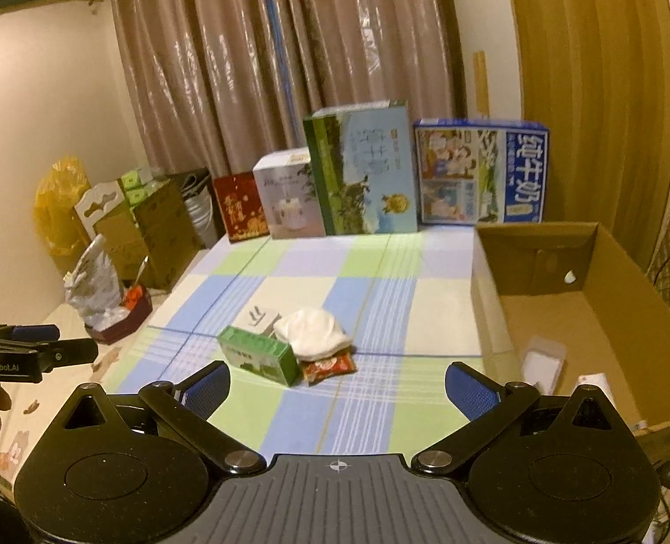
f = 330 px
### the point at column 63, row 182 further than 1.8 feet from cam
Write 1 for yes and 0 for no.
1

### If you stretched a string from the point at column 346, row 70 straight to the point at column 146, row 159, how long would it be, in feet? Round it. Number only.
4

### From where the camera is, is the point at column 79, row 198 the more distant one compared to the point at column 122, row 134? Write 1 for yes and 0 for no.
0

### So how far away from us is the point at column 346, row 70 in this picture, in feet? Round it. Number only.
4

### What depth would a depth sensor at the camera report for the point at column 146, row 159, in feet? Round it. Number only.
6

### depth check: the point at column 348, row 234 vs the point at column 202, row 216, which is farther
point at column 202, row 216

